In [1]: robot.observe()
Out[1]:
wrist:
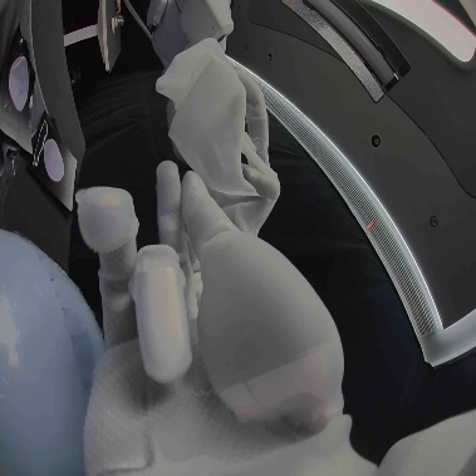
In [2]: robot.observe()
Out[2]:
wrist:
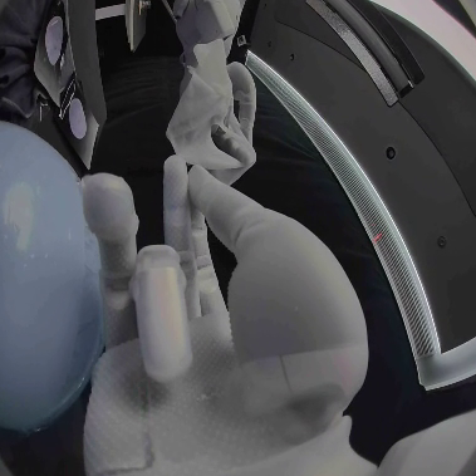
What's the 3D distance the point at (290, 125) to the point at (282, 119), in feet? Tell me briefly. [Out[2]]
Straight-line distance, the point at (290, 125) to the point at (282, 119): 0.3ft.
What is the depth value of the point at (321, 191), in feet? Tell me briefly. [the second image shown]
The depth at the point at (321, 191) is 3.9ft.
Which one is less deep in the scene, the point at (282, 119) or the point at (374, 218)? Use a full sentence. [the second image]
When the point at (282, 119) and the point at (374, 218) are compared by distance to the camera, the closer is the point at (374, 218).
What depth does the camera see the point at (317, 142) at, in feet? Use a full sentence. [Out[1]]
The point at (317, 142) has a depth from the camera of 4.4ft.
